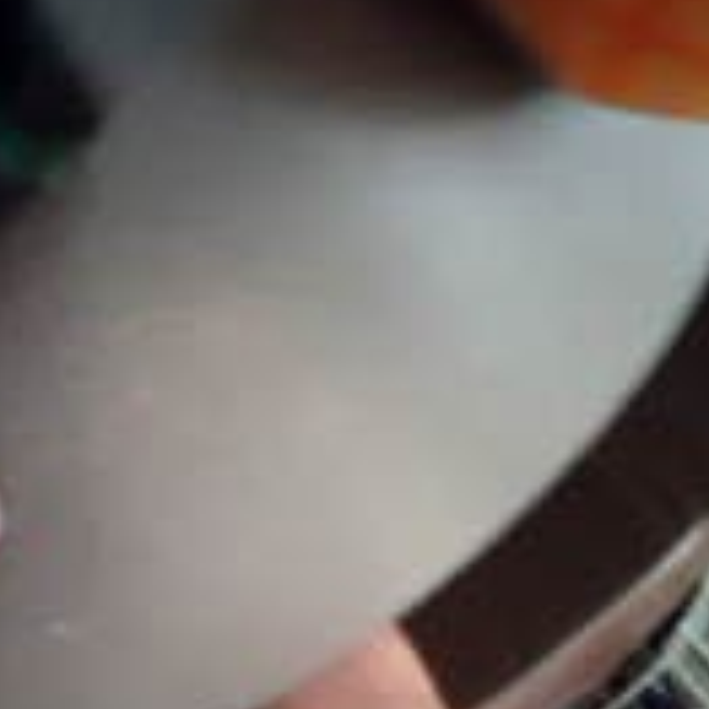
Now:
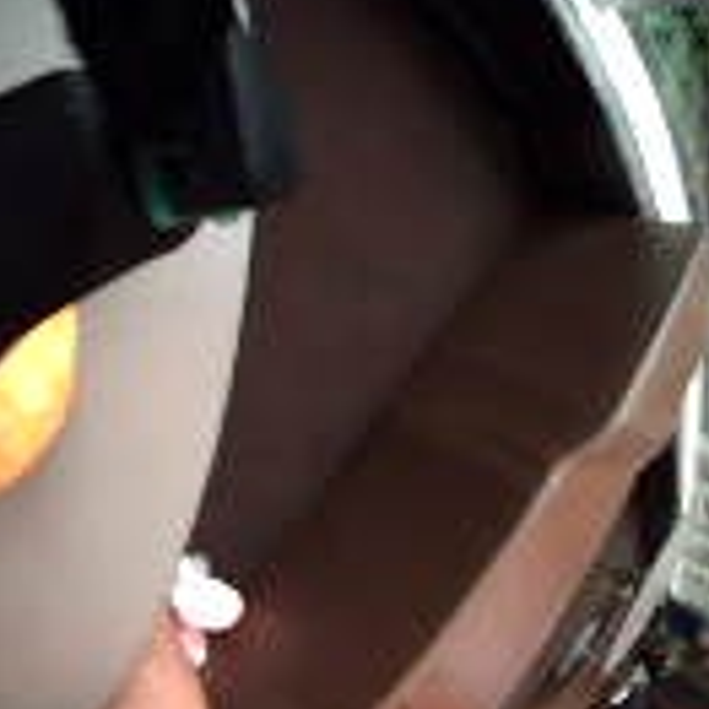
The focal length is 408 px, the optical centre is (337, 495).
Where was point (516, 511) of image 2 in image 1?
[646, 559]
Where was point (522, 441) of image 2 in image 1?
[660, 489]
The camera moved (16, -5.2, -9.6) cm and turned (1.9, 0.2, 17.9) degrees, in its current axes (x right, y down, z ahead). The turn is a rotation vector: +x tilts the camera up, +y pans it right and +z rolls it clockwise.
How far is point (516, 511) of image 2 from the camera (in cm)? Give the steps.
Same point in image 1: (646, 559)
Lens distortion: too large to triangulate
Depth ≈ 55.2 cm
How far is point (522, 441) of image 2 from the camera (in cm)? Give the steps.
Same point in image 1: (660, 489)
Lens distortion: too large to triangulate
Depth ≈ 59.8 cm
